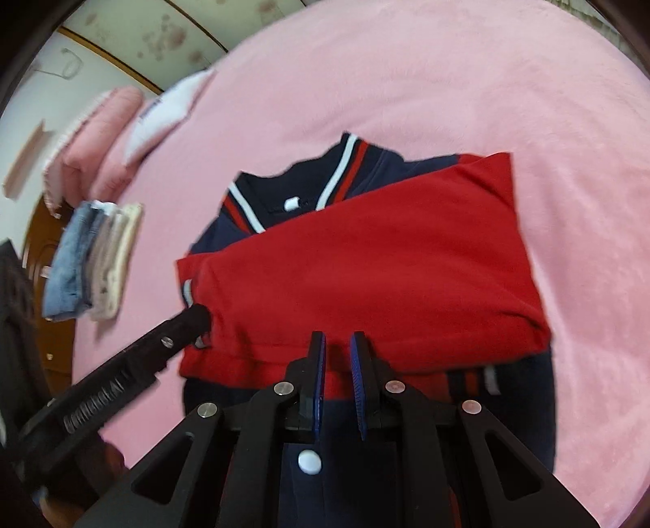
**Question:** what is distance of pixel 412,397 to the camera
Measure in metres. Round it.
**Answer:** ~0.07 m

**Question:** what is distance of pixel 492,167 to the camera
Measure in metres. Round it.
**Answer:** ~0.12 m

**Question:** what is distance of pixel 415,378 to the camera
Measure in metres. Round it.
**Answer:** ~0.12 m

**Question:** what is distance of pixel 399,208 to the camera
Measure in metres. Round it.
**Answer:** ~0.14 m

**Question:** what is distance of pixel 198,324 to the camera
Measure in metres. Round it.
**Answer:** ~0.16 m

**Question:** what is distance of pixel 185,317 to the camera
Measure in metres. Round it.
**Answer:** ~0.16 m

